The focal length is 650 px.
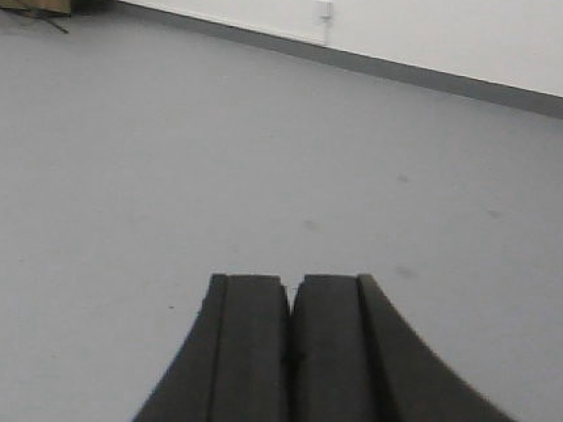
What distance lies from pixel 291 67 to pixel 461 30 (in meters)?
0.883

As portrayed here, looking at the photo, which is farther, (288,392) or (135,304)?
(135,304)

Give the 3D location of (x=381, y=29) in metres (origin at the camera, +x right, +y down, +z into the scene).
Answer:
(0.519, -0.946, 3.321)

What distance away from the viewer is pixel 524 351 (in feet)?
4.720

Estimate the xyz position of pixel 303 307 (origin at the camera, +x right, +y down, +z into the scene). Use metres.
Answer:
(0.004, 0.019, 0.131)

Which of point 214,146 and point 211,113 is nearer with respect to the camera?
point 214,146

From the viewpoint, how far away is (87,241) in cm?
193.7

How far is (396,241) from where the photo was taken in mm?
1837

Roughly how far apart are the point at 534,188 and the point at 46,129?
75.99 inches

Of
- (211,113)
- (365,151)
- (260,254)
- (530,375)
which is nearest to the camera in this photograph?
(530,375)

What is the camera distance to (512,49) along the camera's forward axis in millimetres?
2866

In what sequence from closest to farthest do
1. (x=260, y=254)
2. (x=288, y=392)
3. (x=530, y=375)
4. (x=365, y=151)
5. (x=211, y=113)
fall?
(x=288, y=392)
(x=530, y=375)
(x=260, y=254)
(x=365, y=151)
(x=211, y=113)

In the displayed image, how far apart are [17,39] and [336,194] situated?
9.882 ft

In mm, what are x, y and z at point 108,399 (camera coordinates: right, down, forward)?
(-344, 373, 1358)

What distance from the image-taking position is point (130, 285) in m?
1.709

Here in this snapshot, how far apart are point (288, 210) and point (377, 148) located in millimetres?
570

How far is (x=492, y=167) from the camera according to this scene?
2.226m

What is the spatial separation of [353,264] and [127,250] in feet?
2.102

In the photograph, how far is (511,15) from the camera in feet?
9.214

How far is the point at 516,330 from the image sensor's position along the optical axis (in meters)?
1.498

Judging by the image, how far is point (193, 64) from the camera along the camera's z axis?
11.532ft

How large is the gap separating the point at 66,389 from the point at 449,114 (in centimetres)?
188.6

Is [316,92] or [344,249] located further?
[316,92]
